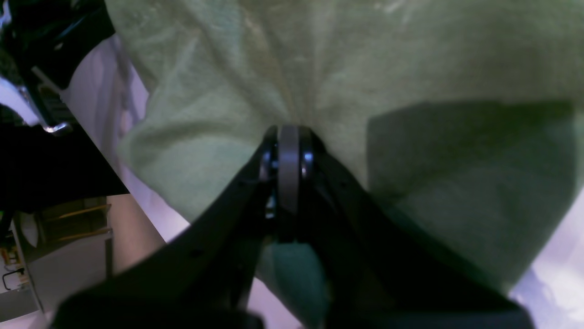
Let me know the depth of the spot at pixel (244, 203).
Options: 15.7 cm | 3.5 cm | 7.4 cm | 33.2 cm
7.4 cm
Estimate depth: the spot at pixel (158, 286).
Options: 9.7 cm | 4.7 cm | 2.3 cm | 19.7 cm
4.7 cm
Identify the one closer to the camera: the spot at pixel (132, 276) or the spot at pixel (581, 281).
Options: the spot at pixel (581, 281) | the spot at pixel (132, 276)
the spot at pixel (132, 276)
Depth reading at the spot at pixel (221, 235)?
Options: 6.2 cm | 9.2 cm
6.2 cm
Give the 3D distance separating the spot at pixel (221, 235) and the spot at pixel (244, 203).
1.4 cm
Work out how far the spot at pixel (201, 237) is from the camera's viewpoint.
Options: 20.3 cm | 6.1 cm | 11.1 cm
6.1 cm
